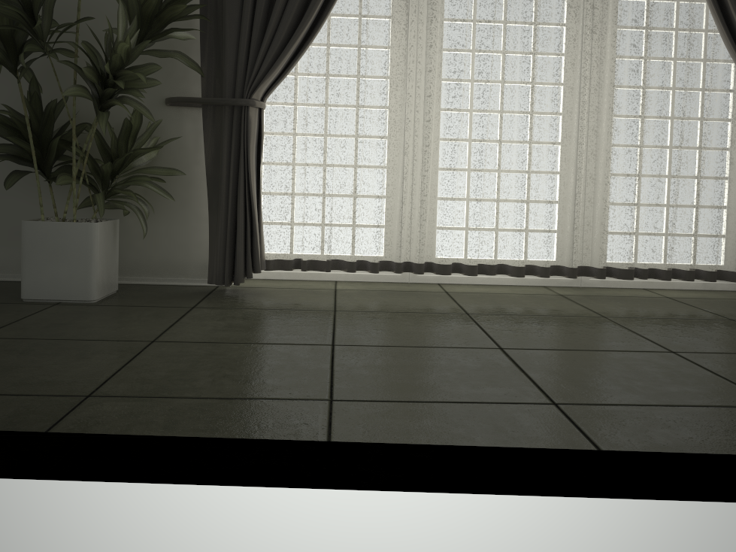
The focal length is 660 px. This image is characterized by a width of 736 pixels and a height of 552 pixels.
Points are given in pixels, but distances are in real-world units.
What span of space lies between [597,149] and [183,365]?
250 centimetres

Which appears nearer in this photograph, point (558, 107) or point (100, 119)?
point (100, 119)

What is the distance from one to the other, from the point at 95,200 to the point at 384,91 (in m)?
1.48

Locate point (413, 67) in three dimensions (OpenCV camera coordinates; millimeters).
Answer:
(237, -1074, 3342)

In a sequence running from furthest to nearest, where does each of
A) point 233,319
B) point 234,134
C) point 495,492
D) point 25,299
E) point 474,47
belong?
point 474,47 → point 234,134 → point 25,299 → point 233,319 → point 495,492

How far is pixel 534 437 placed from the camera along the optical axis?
154cm

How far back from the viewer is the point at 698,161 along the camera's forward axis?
136 inches

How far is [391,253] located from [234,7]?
1464 mm

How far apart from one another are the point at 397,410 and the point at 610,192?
7.43ft

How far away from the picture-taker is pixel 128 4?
9.18 ft

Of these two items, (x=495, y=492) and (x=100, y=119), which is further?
(x=100, y=119)

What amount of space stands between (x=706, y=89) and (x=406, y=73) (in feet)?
5.16

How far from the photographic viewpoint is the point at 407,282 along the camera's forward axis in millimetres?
3819

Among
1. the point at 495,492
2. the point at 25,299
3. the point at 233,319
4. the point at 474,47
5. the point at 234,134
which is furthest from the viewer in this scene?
the point at 474,47

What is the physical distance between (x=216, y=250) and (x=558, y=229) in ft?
5.92

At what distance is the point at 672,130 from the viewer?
136 inches

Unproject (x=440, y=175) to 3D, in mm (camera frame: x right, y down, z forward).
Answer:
(378, -524, 3440)

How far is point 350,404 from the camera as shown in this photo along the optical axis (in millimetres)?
1724

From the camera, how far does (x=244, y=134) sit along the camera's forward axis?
3.12m

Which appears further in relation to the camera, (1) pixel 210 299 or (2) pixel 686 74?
(2) pixel 686 74

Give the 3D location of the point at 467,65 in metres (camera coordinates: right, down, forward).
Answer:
(0.53, -1.11, 3.42)

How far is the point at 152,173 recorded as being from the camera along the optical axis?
317 centimetres

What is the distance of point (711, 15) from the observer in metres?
3.35
